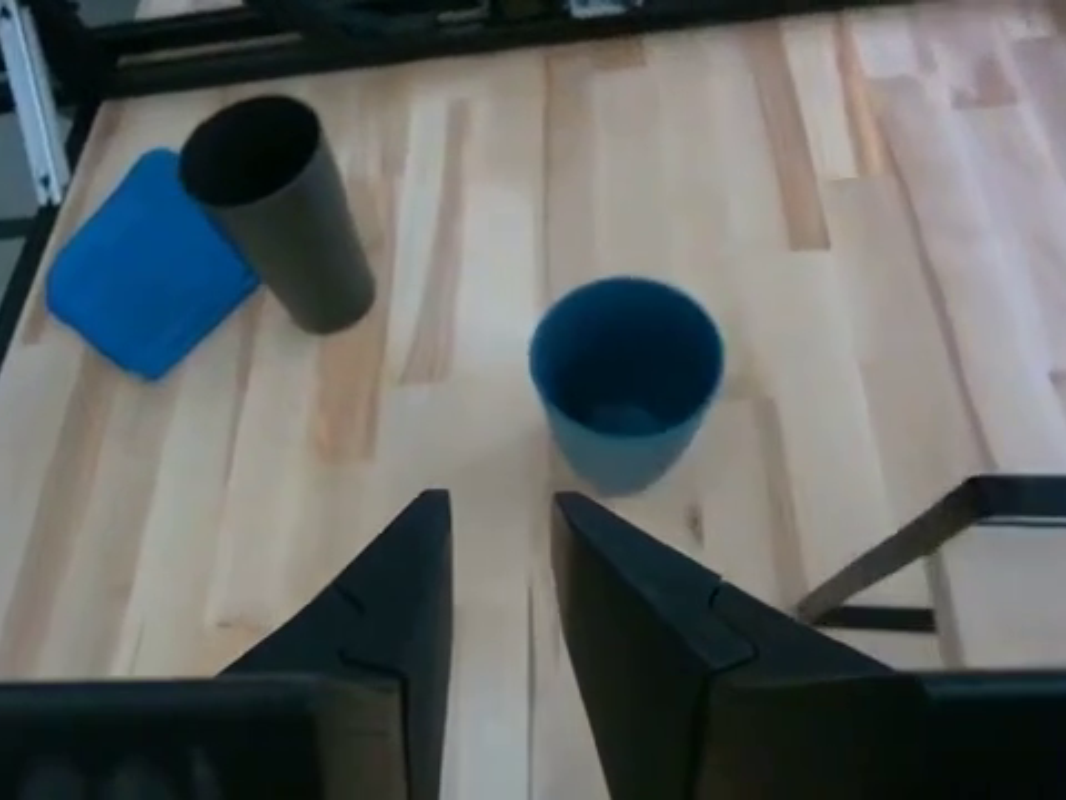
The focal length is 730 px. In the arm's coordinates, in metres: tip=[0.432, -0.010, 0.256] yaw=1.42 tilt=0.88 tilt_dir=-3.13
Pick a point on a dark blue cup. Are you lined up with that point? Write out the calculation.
Dark blue cup: pixel (627, 345)
Going straight down, the gripper lands at: (581, 712)
Error right in the picture ≈ 0.038 m
Error up in the picture ≈ 0.158 m
Picture right, in the arm's axes = (cos(yaw), sin(yaw)) = (cos(1.42), sin(1.42)) = (0.150, 0.989)
Picture up, in the arm's axes = (-sin(yaw), cos(yaw)) = (-0.989, 0.150)
Move = error right × picture right + error up × picture up = 0.038 × (0.150, 0.989) + 0.158 × (-0.989, 0.150) = (-0.151, 0.061) m
Goal = tip + move = (0.432, -0.010) + (-0.151, 0.061) = (0.281, 0.051) m
Length of the move = √((-0.151)² + 0.061²) = 0.163 m
Lined up (within 0.02 m)? 0.163 ≥ 0.02, so no
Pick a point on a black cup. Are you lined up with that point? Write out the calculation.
Black cup: pixel (267, 158)
Going straight down, the gripper lands at: (581, 712)
Error right in the picture ≈ -0.143 m
Error up in the picture ≈ 0.272 m
Picture right, in the arm's axes = (cos(yaw), sin(yaw)) = (cos(1.42), sin(1.42)) = (0.150, 0.989)
Picture up, in the arm's axes = (-sin(yaw), cos(yaw)) = (-0.989, 0.150)
Move = error right × picture right + error up × picture up = -0.143 × (0.150, 0.989) + 0.272 × (-0.989, 0.150) = (-0.290, -0.101) m
Goal = tip + move = (0.432, -0.010) + (-0.290, -0.101) = (0.142, -0.111) m
Length of the move = √((-0.290)² + (-0.101)²) = 0.307 m
Lined up (within 0.02 m)? 0.307 ≥ 0.02, so no
